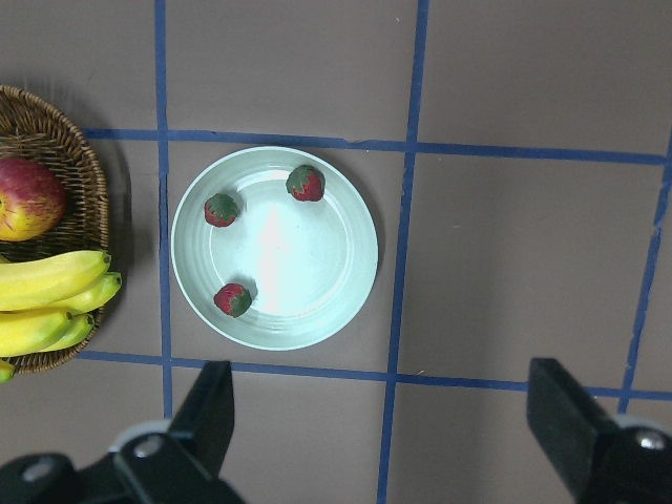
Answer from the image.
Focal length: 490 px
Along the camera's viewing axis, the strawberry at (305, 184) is 18 in out.
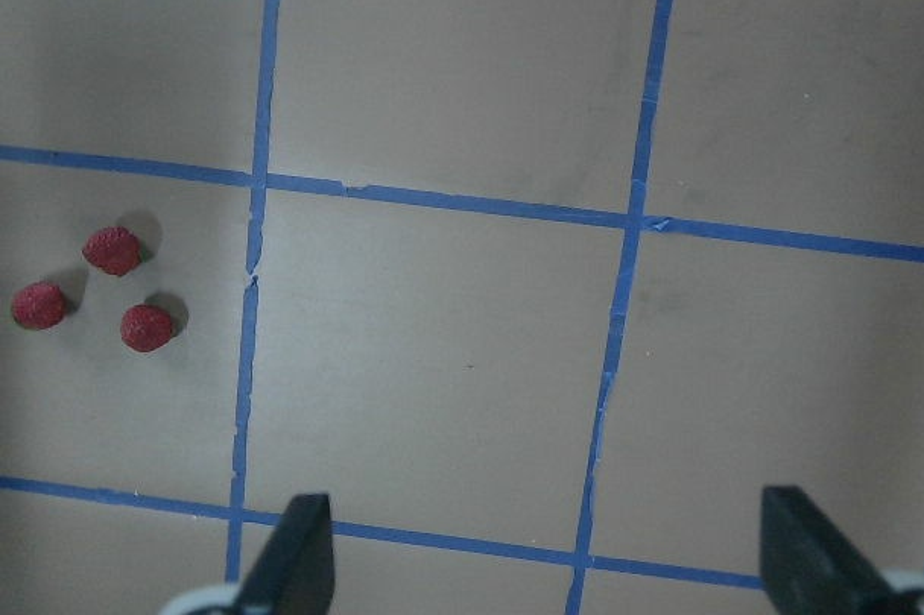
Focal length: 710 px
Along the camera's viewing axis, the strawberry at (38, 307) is 18 in out.
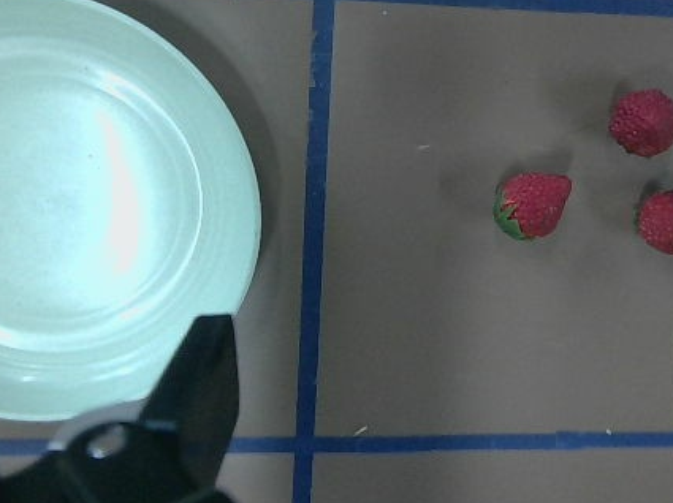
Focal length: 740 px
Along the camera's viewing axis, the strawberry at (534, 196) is 14 in out.
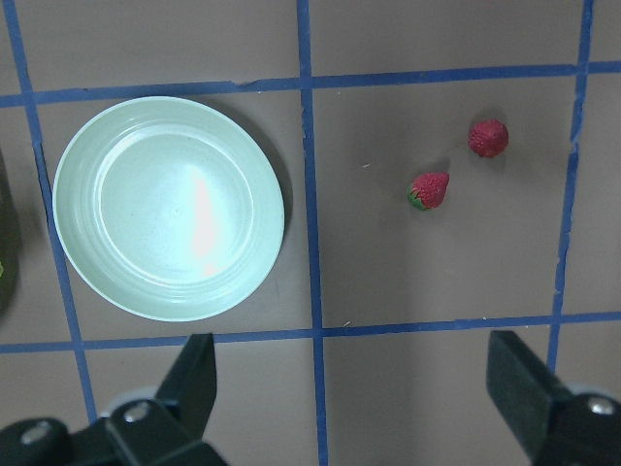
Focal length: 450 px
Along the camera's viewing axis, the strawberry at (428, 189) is 15 in out.
